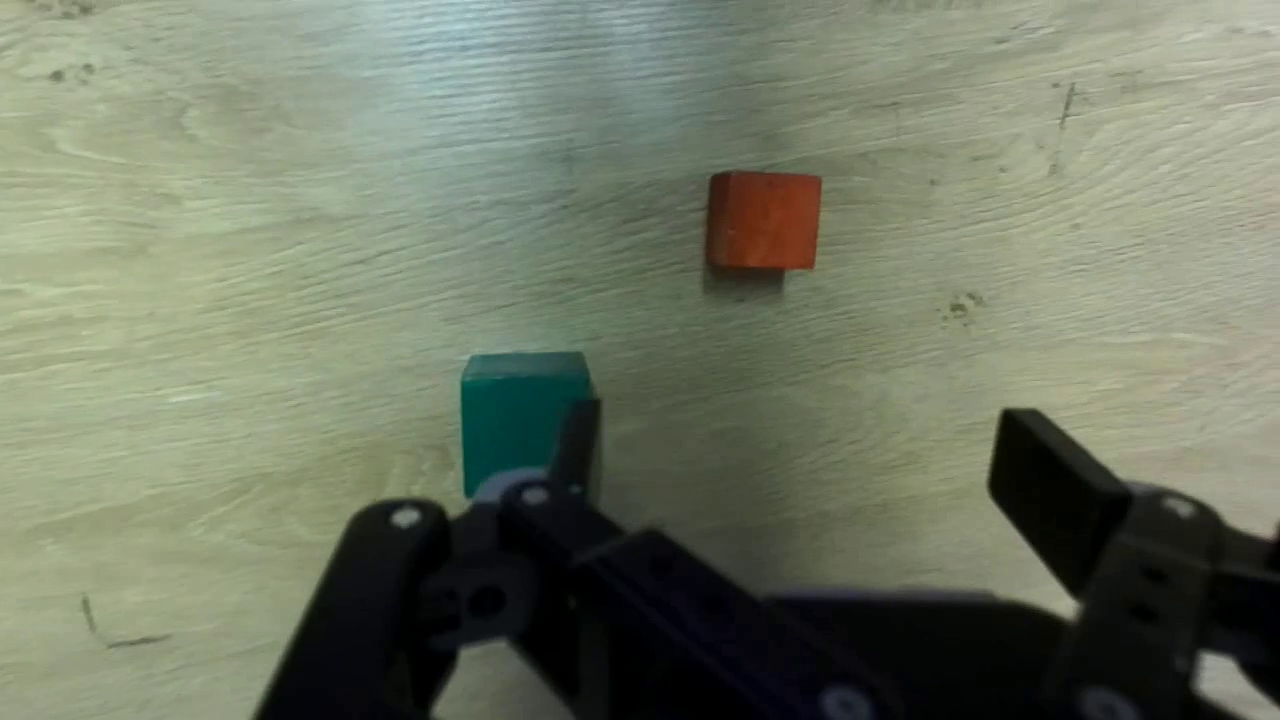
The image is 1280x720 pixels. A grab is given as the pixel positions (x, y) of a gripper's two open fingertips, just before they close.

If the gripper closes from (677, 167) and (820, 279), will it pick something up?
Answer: Yes

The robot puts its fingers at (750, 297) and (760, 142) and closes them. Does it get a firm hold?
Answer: Yes

